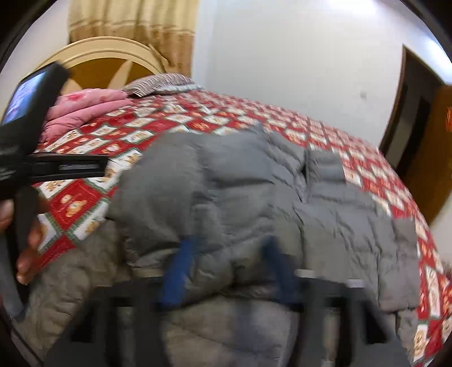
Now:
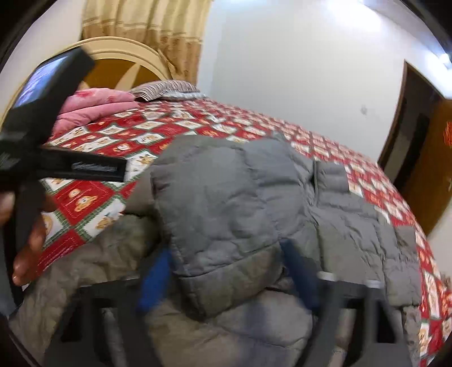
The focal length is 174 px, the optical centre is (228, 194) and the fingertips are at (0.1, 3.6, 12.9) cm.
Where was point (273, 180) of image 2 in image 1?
[235, 180]
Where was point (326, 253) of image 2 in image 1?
[306, 255]
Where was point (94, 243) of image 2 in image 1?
[80, 247]
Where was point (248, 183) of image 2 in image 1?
[202, 185]
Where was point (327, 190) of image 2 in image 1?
[320, 181]
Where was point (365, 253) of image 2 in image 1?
[356, 252]
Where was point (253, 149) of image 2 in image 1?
[217, 145]
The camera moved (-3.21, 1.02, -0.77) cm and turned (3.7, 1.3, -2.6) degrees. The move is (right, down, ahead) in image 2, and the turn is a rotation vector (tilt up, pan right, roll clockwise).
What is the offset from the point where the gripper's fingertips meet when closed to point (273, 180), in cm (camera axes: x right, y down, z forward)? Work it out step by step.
Match in image 1: (235, 180)
Lens distortion: small
With the camera's turn undone = (235, 180) rotated by (-3.7, -1.3, 2.6) degrees = (231, 192)
Disparity in x = 231 - 273 = -42 px
Pixels from centre = 231 - 228 = 3 px
Depth = (focal length * move right - pixels from centre * move ahead) / disparity = (174 * (-3.21) - 3 * (-0.77)) / (-42) = (-558.54 - (-2.31)) / (-42) = -556.23 / (-42) = 13.2 cm
Right of the camera: about 3.6 cm
Down from the camera: about -1.1 cm
From the fingertips = (right, down, depth) - fingertips = (3.6, -1.1, 13.2) - (0.1, 3.6, 12.9) = (3.5, -4.7, 0.3) cm
Between the fingers? no
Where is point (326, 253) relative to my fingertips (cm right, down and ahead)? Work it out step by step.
Match in image 1: (306, 255)
Lens distortion: too large to triangulate
Depth by eye: about 15.6 cm
Right of the camera: about 10.4 cm
Down from the camera: about 6.3 cm
From the fingertips = (right, down, depth) - fingertips = (10.4, 6.3, 15.6) - (0.1, 3.6, 12.9) = (10.3, 2.7, 2.7) cm
Between the fingers? no
